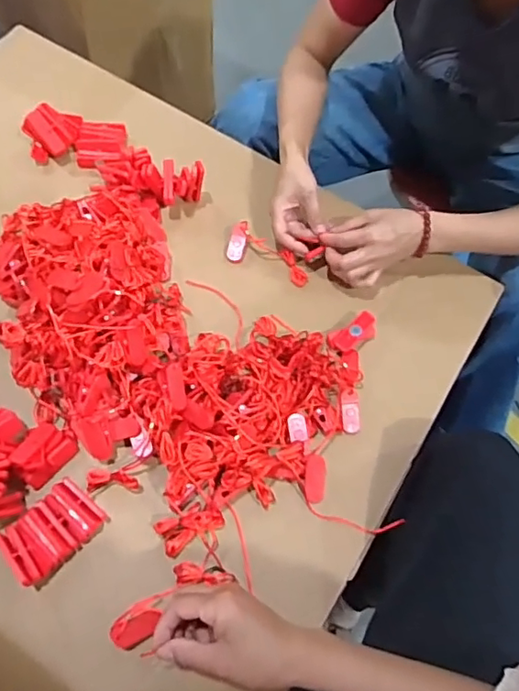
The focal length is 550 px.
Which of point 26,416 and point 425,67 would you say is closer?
point 26,416

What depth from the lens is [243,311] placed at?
0.688 m

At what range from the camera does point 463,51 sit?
0.673 meters

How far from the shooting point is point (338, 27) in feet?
2.376

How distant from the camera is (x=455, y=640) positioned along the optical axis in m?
0.513

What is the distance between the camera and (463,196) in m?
0.881

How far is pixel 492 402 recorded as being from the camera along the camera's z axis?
0.806 m

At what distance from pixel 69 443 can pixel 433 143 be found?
710 mm

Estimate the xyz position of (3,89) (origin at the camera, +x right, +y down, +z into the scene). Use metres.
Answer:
(-0.370, -0.370, 0.797)

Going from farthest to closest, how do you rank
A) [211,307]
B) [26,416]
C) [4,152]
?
[4,152] → [211,307] → [26,416]

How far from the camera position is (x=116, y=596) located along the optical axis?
1.803ft

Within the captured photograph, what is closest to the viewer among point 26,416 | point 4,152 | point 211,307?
point 26,416

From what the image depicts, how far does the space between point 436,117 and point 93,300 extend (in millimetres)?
617

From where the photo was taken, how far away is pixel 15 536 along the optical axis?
541 mm

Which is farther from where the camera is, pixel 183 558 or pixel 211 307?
pixel 211 307

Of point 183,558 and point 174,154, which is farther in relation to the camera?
point 174,154

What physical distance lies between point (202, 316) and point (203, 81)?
80.1 centimetres

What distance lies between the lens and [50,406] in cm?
61.4

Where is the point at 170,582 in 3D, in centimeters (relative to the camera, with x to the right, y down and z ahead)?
(-9.0, 23.9, 55.6)

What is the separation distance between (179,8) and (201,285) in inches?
26.64

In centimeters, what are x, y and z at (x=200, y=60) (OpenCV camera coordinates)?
(-12.9, -62.2, 120.7)

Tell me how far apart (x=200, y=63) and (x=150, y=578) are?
1.078 metres

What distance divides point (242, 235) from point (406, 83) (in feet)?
1.364
